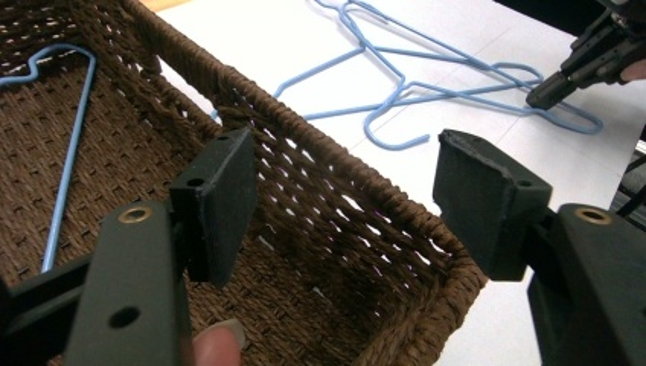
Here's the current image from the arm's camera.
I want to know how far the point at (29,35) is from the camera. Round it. roughly 11 in
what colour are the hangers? the hangers are light blue.
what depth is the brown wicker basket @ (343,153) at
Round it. roughly 5 in
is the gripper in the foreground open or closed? it's open, with a gap between its two jaws.
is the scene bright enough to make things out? yes, it's well lit and the main objects are easy to see.
